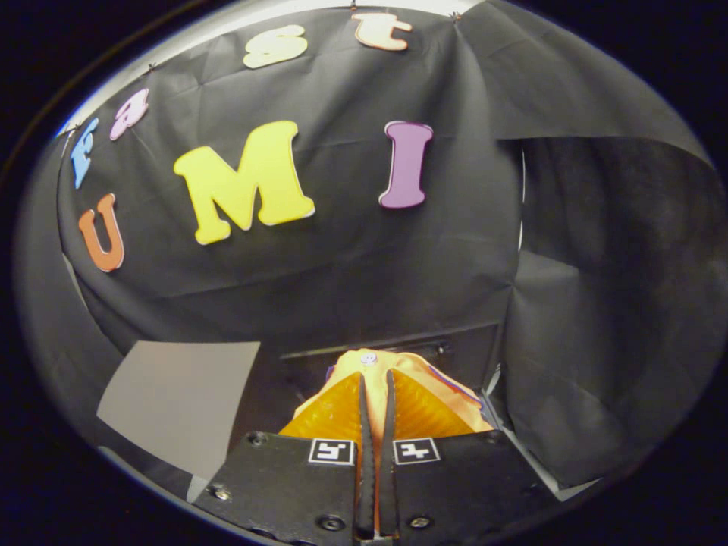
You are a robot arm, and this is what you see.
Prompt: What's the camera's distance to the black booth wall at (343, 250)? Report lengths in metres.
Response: 0.701 m.

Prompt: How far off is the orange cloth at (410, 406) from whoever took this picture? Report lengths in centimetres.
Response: 9.7 cm.

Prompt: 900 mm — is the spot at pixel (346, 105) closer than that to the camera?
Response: Yep.

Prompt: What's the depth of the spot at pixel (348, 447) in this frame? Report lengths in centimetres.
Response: 6.0 cm.

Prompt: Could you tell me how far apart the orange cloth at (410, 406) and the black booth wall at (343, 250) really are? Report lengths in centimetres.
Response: 62.7 cm.

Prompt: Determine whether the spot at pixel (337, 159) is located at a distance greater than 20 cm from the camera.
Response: Yep.

